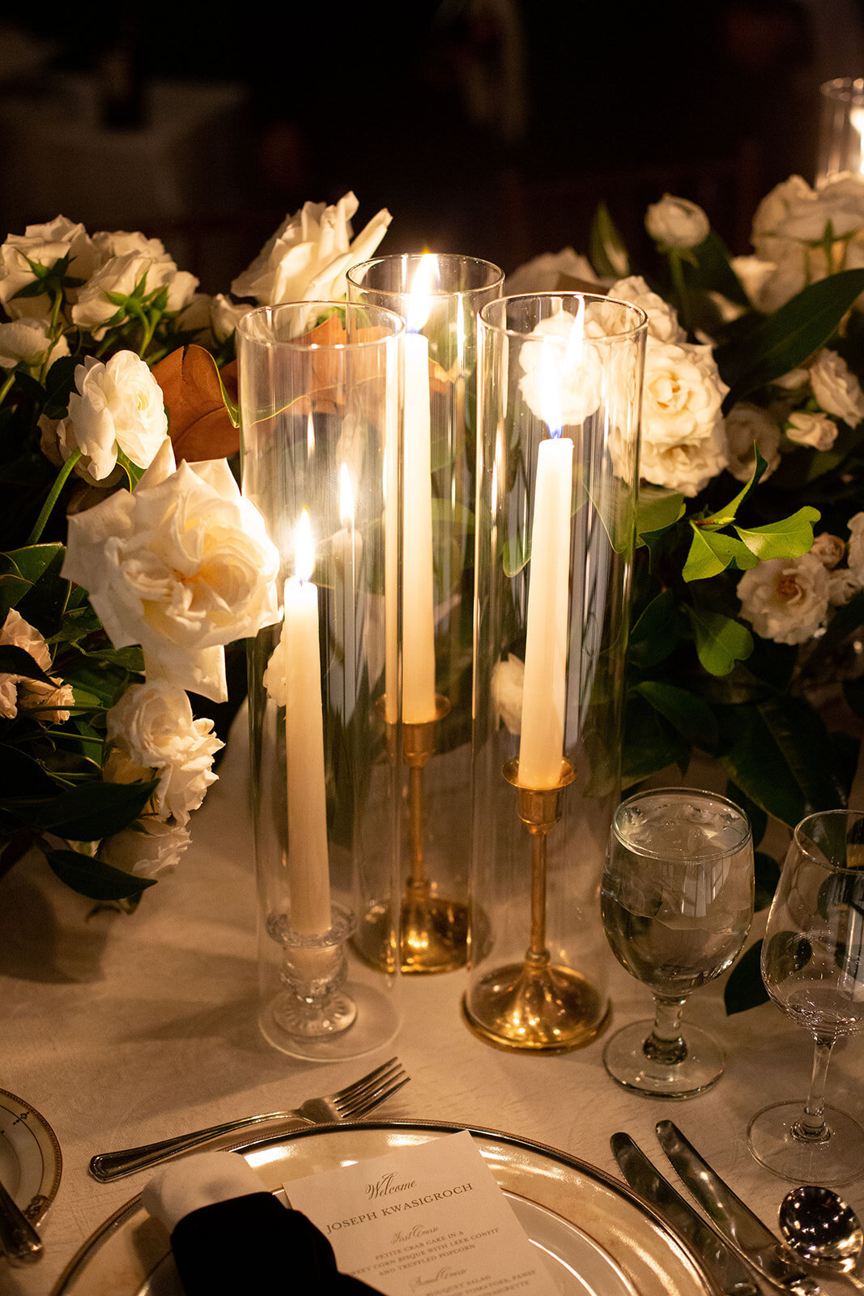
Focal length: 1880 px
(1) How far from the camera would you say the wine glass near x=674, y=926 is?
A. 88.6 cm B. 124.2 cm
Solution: A. 88.6 cm
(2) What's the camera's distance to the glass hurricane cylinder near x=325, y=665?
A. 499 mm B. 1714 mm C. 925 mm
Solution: C. 925 mm
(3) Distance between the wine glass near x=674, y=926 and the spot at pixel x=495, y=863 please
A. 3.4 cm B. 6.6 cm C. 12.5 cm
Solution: C. 12.5 cm
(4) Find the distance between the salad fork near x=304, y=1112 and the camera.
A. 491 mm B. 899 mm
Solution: B. 899 mm
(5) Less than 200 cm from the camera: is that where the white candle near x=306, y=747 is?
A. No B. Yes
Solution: B. Yes
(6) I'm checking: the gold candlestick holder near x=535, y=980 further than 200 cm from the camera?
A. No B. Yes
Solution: A. No
